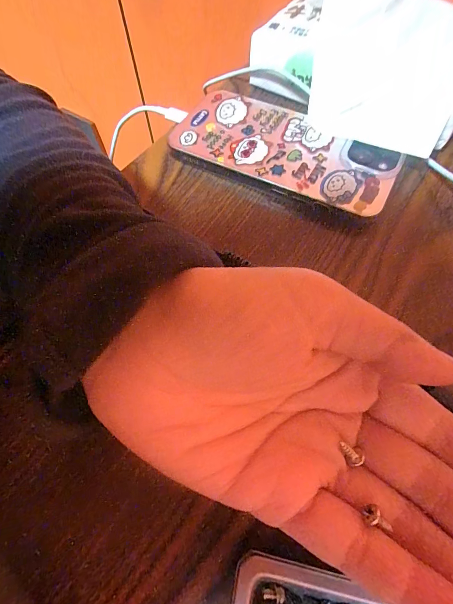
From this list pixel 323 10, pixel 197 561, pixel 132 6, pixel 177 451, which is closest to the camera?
pixel 177 451

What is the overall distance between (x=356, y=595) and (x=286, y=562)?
0.024 metres

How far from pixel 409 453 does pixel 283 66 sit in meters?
0.242

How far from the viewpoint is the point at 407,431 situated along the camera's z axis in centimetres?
10.4

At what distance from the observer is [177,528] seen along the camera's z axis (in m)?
0.125

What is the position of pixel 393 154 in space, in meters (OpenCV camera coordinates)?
(0.102, -0.090, 0.197)

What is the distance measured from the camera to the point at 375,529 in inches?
3.57

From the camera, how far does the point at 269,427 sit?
103 mm

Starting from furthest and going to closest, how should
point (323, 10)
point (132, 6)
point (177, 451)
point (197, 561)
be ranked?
point (132, 6)
point (323, 10)
point (197, 561)
point (177, 451)

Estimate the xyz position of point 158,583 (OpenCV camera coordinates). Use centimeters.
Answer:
(-2.5, 10.3, 11.8)

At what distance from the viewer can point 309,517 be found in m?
0.094

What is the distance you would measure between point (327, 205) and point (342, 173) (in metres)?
0.026

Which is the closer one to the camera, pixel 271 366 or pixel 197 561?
pixel 271 366

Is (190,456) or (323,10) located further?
(323,10)

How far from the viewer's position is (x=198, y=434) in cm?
9.3

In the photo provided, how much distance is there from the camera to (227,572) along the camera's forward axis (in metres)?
0.119

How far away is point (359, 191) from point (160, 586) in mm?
209

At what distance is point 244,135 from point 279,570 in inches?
8.87

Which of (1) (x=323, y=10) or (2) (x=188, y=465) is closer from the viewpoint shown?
(2) (x=188, y=465)

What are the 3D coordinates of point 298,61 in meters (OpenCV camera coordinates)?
(0.048, -0.161, 0.216)

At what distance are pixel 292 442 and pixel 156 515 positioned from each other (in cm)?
6.8

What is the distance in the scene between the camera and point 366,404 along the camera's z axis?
0.107m

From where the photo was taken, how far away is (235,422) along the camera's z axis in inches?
3.87
